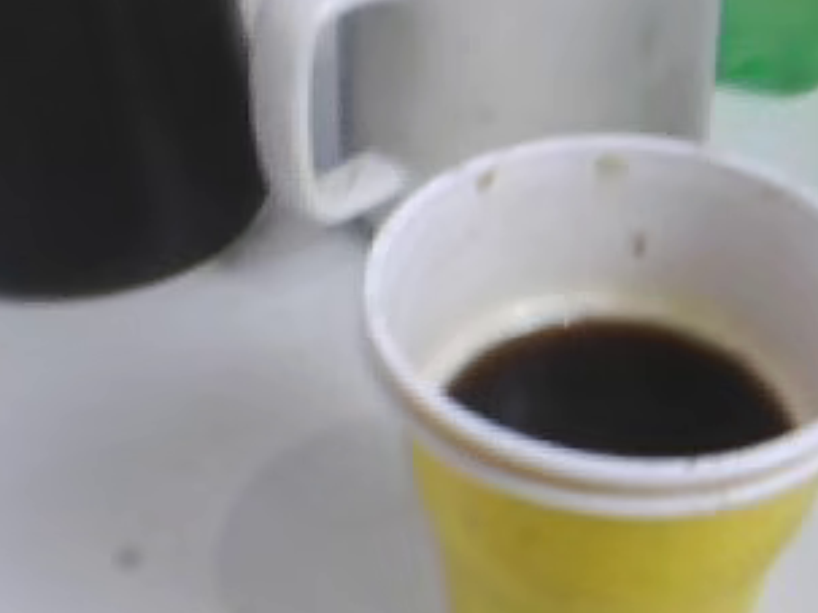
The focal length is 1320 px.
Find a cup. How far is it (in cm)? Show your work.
Position in the image: (606, 576)
Edge pixels: (364, 313), (789, 537)
Size in the image = sqrt((789 - 364)**2 + (537 - 313)**2) = 480 px
True size ~ 6.3 cm
Distance = focal length * true size / size in the image = 1320 * 6.3 / 480 = 17.3 cm
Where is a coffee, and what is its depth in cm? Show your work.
Position in the image: (630, 387)
Edge pixels: (449, 387), (770, 387)
Size in the image = 770 - 449 = 321 px
True size ~ 4.7 cm
Distance = focal length * true size / size in the image = 1320 * 4.7 / 321 = 19.3 cm
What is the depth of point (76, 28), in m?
0.260
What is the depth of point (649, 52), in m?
0.278
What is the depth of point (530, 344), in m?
0.205
